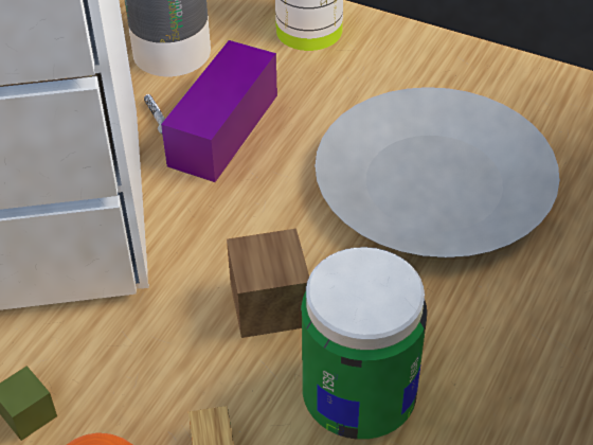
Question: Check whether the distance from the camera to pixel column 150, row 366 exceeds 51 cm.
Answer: yes

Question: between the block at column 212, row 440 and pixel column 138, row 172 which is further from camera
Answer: pixel column 138, row 172

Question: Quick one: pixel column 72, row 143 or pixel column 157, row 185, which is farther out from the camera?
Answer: pixel column 157, row 185

